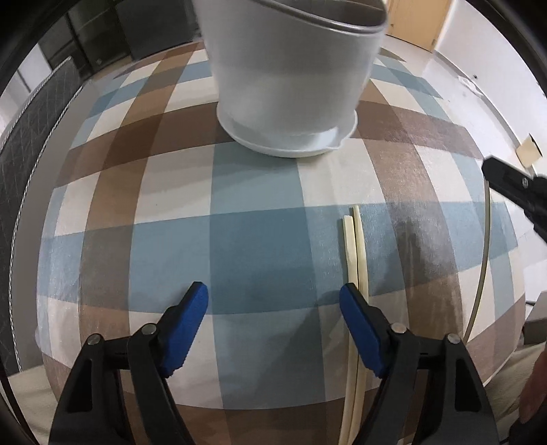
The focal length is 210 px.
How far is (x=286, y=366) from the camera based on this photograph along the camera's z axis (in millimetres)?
106

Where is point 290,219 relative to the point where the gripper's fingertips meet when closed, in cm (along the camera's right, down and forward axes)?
(1.2, -4.4, 0.6)

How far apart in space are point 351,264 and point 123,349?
131mm

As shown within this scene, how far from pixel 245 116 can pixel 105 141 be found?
7.27 inches

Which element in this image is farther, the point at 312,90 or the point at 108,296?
the point at 108,296

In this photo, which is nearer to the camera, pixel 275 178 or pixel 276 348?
pixel 276 348

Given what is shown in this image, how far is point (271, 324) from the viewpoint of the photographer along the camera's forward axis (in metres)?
0.12

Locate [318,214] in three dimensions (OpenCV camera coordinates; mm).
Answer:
(30, -13, 138)

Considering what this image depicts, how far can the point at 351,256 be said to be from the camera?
127mm

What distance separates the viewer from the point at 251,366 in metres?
0.11

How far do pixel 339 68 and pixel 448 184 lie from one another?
0.534 ft

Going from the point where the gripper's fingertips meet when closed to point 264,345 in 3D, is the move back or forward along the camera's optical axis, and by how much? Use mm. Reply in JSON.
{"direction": "back", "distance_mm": 20}

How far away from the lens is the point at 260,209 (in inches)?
5.44

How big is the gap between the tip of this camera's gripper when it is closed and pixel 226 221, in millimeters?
52

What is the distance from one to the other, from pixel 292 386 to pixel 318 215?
0.11m

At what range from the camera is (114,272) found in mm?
122

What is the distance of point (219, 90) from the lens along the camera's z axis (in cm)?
11.3

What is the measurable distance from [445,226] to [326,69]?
0.15m

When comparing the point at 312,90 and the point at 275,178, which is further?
the point at 275,178

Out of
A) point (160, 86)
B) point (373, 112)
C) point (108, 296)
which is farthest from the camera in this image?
point (160, 86)

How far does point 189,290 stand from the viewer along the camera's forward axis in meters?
0.11

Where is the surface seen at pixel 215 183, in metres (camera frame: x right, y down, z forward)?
(-0.041, -0.035, 0.145)

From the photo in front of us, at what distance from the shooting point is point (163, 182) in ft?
0.48

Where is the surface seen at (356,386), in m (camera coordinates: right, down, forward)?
(0.052, 0.096, 0.099)

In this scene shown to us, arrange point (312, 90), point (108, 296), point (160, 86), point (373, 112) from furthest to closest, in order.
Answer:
point (160, 86)
point (373, 112)
point (108, 296)
point (312, 90)

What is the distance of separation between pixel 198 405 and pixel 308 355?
0.08 metres

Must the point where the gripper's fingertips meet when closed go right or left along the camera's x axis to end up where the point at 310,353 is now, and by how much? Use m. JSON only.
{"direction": "right", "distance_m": 0.022}
